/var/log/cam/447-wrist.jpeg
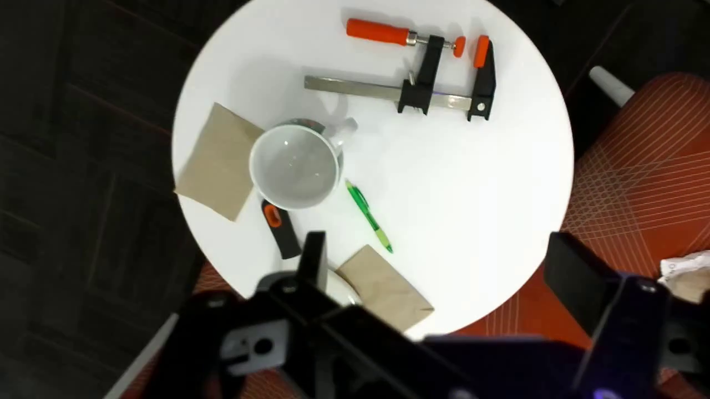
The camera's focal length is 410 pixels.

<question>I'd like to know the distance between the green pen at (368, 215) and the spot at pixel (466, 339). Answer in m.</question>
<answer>0.540</answer>
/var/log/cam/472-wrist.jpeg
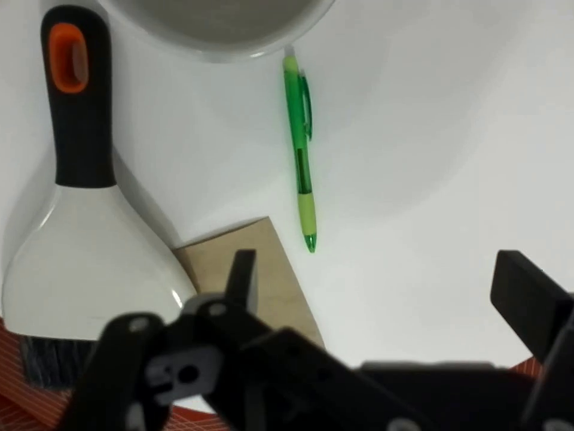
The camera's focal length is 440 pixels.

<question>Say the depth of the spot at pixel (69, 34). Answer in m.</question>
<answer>0.245</answer>
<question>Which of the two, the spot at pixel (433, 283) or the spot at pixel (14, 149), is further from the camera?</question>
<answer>spot at pixel (433, 283)</answer>
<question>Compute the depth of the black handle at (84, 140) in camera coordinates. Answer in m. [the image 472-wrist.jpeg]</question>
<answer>0.267</answer>
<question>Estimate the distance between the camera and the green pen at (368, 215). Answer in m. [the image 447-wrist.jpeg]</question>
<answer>0.636</answer>
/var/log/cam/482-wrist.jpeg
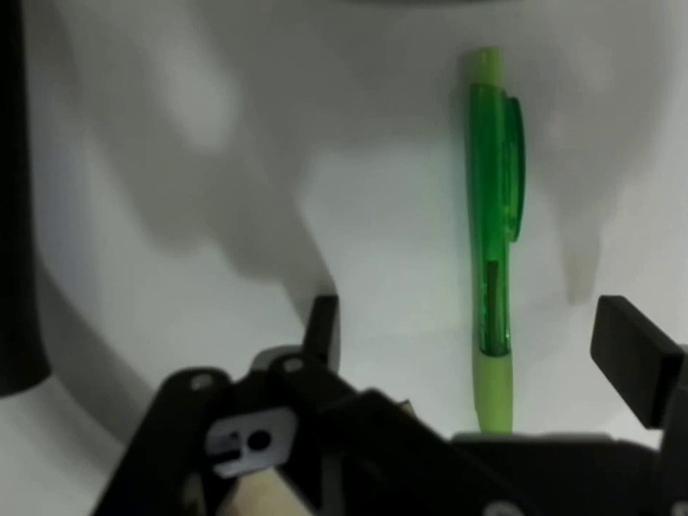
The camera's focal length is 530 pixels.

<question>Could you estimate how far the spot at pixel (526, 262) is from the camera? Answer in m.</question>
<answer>0.166</answer>
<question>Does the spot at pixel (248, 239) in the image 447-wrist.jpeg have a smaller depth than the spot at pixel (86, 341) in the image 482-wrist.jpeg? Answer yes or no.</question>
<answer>No</answer>
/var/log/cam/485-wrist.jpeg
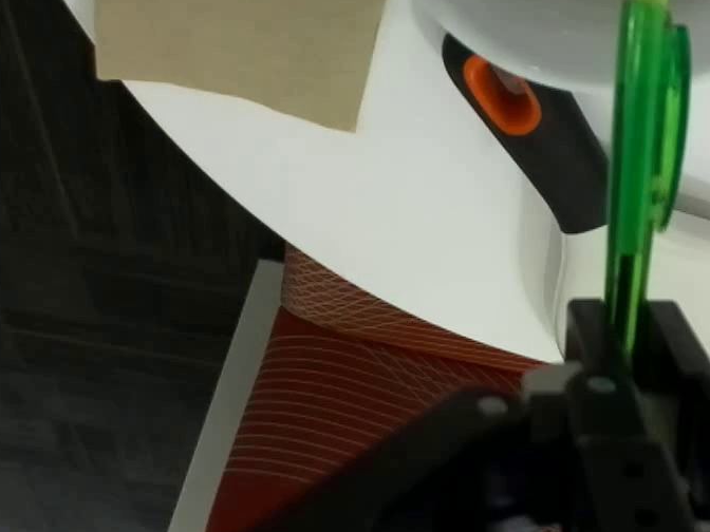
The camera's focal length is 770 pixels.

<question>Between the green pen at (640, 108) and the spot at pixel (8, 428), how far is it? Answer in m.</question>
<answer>2.484</answer>
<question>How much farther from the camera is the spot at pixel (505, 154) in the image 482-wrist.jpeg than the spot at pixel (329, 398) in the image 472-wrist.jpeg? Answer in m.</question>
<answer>0.068</answer>
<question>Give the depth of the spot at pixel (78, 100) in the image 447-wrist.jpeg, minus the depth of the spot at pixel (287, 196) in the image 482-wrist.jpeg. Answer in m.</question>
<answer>1.190</answer>
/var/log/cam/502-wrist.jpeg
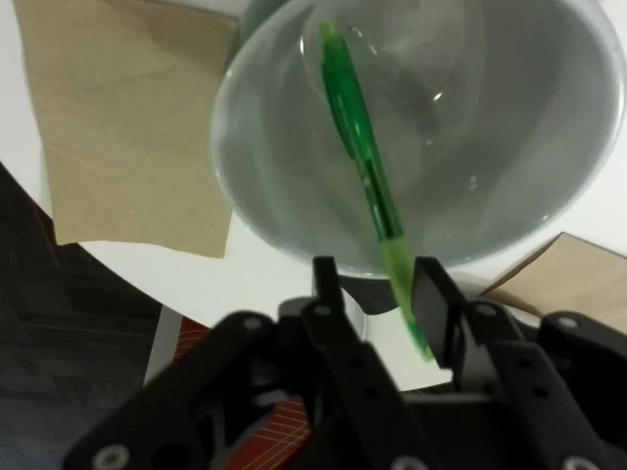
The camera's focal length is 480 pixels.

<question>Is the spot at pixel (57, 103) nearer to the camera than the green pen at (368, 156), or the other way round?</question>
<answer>green pen at (368, 156)</answer>
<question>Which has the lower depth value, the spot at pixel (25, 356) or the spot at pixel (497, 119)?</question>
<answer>spot at pixel (497, 119)</answer>
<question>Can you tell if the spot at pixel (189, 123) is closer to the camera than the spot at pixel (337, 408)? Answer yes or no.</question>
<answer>No</answer>
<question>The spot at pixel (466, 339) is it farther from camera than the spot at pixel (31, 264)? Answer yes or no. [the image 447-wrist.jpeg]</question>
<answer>No</answer>
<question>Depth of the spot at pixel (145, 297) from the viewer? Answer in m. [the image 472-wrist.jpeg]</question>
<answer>0.321</answer>
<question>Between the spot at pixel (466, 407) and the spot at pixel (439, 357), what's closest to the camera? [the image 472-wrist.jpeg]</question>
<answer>spot at pixel (466, 407)</answer>
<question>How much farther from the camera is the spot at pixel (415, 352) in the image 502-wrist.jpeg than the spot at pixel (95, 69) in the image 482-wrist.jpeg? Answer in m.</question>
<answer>0.233</answer>
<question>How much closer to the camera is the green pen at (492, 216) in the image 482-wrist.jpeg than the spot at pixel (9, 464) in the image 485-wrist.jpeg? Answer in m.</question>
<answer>2.408</answer>
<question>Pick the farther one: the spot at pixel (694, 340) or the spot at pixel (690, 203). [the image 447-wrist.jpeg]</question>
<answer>spot at pixel (690, 203)</answer>
